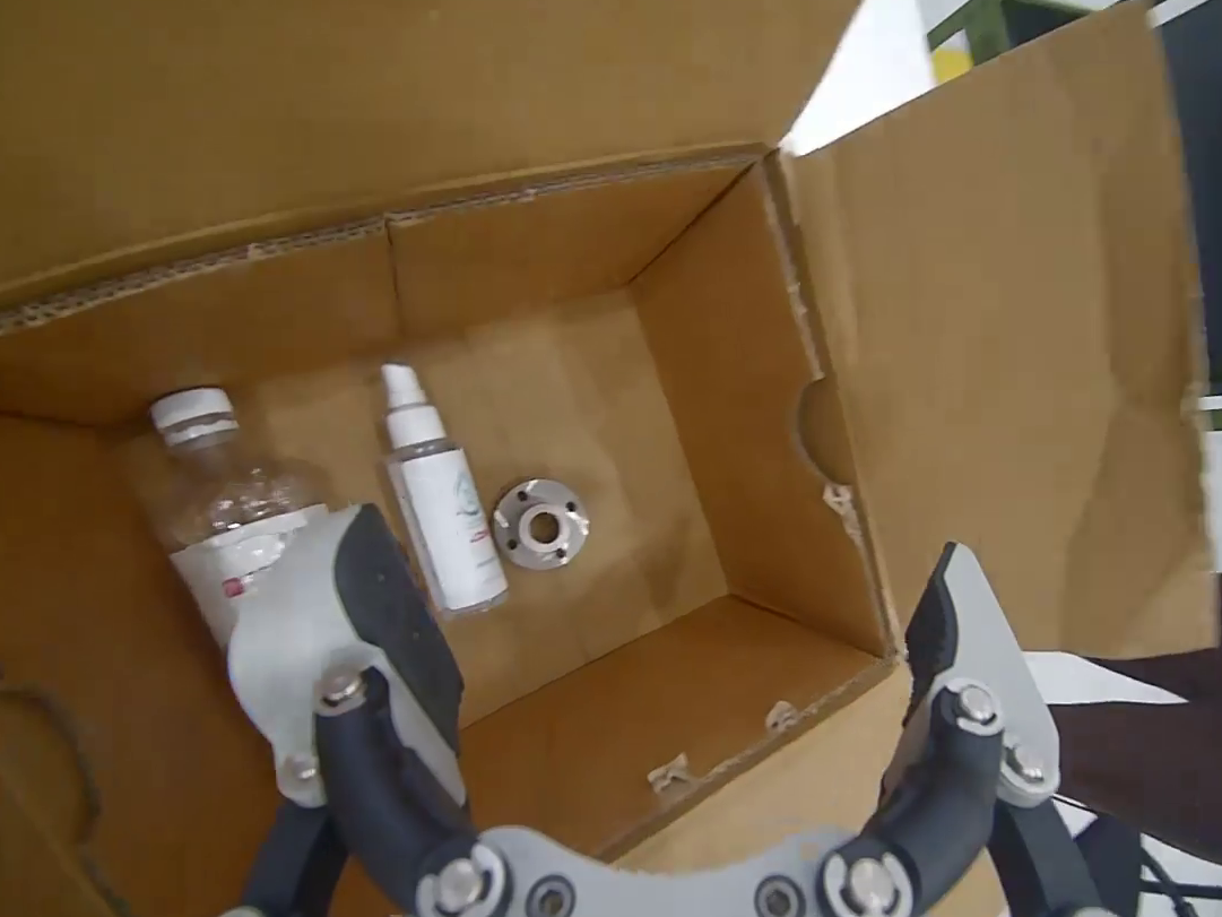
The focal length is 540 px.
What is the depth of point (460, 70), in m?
0.127
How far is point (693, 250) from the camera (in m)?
0.278
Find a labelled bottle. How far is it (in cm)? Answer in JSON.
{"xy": [232, 510], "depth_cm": 24.3}
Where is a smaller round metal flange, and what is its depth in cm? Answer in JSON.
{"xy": [538, 522], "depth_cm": 33.0}
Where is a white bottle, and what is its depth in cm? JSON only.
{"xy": [427, 468], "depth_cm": 28.0}
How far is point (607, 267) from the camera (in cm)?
29.2
